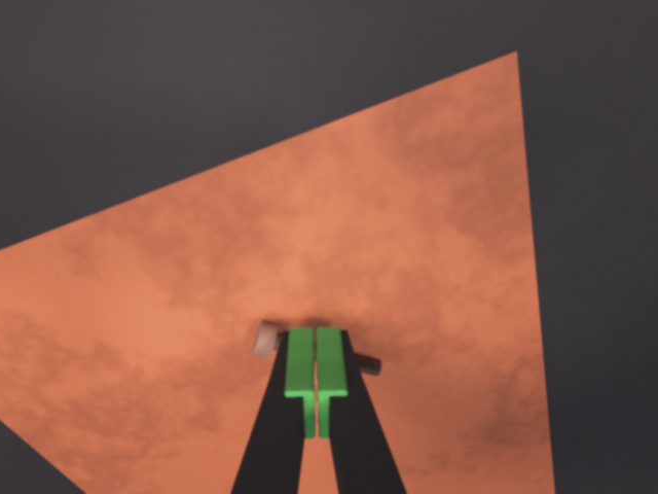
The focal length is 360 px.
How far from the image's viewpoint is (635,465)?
16.9 cm

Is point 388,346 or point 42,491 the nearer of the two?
point 388,346

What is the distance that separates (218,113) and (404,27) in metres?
0.05

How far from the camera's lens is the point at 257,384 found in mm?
131

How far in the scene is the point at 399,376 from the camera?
13.3cm

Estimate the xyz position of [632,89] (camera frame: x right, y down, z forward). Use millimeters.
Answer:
(74, -39, 93)

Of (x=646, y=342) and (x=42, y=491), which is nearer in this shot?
(x=646, y=342)

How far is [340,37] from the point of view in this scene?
83 mm

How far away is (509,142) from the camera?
0.10 metres

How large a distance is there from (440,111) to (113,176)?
3.43 inches

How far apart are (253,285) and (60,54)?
0.08m

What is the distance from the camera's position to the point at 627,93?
3.66 inches

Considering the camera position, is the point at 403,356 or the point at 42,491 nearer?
the point at 403,356

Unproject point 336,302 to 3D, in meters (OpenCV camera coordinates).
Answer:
(0.002, 0.018, 0.116)

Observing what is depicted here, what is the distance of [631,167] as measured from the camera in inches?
4.03

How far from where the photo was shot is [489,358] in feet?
0.43

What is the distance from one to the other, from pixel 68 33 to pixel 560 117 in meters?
0.12
